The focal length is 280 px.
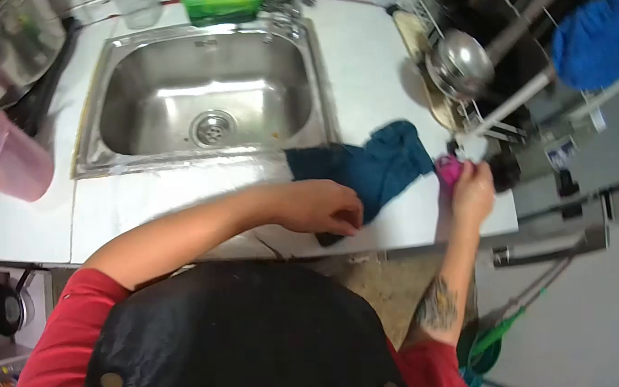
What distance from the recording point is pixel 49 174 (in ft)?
1.120

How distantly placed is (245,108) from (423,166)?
42.1 centimetres

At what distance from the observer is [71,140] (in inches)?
14.48

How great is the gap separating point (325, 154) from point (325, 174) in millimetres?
34

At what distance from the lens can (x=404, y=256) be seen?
1317 mm

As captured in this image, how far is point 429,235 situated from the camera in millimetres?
442

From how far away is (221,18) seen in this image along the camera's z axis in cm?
48.5

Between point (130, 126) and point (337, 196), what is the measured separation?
0.509 meters

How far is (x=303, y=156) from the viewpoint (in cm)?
44.0

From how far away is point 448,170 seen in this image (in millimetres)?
435

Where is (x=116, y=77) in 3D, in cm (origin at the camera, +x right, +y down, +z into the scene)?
(-37.8, -25.1, 44.1)

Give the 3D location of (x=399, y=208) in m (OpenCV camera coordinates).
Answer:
(0.146, 0.022, 0.442)

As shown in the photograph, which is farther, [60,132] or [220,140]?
[220,140]

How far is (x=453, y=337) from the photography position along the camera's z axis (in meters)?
0.325

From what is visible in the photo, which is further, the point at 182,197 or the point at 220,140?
the point at 220,140

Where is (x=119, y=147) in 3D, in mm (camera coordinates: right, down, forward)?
(-396, -107, 494)

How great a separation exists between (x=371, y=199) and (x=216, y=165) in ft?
0.802

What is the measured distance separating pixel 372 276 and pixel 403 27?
3.540ft

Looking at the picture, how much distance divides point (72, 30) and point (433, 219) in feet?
2.890

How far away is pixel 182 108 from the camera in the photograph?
0.662 metres

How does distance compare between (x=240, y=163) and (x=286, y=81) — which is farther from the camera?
(x=286, y=81)
